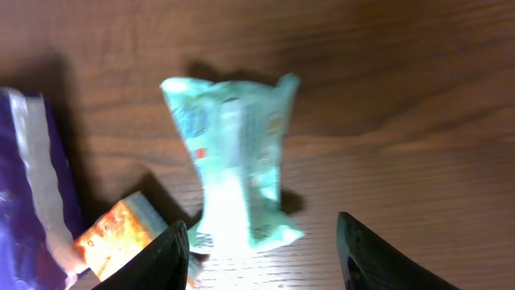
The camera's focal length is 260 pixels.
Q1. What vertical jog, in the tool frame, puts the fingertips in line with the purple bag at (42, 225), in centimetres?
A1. Down 4.3 cm.

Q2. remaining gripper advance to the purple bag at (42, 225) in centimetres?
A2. About 5.4 cm.

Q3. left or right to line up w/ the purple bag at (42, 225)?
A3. Left.

